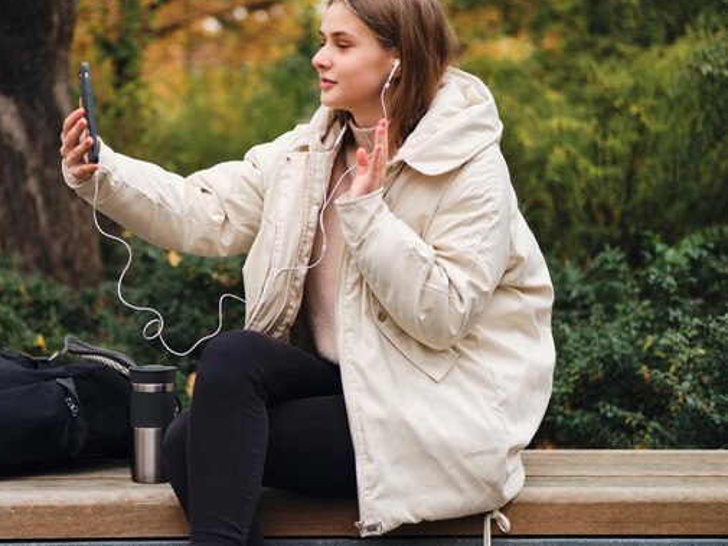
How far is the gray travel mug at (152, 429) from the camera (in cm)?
310.1
